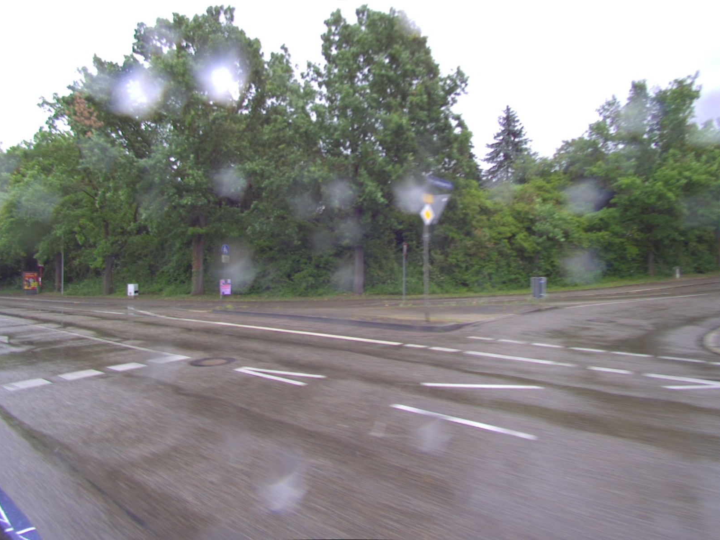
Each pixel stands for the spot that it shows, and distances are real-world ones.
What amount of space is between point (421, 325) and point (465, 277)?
16512mm

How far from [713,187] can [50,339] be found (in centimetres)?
3412

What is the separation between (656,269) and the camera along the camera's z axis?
3311 cm

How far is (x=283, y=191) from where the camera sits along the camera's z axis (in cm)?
2357

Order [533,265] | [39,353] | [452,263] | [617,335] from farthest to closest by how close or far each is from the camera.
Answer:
[533,265] > [452,263] > [617,335] > [39,353]

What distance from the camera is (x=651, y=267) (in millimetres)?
32505

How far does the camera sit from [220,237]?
91.2 ft

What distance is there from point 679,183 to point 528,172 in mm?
16354

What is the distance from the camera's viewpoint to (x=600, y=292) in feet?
86.7

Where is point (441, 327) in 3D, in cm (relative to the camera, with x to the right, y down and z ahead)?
(199, 139, 1113)

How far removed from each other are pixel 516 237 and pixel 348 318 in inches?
774

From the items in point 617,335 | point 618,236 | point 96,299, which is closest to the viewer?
point 617,335

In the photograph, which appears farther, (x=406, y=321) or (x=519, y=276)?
(x=519, y=276)

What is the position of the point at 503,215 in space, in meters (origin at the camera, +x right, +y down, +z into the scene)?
(9.12, -3.35, 28.90)

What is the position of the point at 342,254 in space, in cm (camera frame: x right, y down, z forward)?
(-116, -96, 2843)

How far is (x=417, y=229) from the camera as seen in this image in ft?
103

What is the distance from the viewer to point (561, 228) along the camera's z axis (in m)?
27.2

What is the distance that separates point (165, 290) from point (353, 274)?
15.1 m

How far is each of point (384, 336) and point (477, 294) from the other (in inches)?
680

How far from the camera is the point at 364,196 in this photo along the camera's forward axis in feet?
69.4

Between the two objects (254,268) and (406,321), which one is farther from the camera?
(254,268)

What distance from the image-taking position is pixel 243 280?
29113 millimetres

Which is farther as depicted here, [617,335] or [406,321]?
[406,321]
